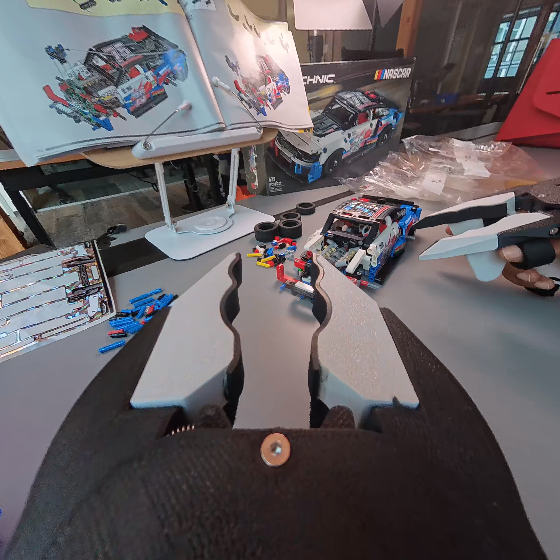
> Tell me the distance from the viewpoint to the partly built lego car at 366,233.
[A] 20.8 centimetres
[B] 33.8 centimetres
[B] 33.8 centimetres
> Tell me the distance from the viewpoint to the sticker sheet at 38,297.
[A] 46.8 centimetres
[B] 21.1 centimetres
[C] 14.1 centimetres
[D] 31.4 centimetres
[D] 31.4 centimetres
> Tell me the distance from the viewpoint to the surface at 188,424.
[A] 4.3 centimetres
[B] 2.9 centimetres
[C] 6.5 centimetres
[C] 6.5 centimetres
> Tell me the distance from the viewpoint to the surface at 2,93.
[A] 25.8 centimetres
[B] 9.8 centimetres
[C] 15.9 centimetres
[A] 25.8 centimetres
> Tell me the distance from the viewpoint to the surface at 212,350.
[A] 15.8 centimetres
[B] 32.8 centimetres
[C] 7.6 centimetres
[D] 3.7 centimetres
[C] 7.6 centimetres
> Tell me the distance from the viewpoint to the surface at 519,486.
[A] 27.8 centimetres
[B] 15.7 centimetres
[B] 15.7 centimetres
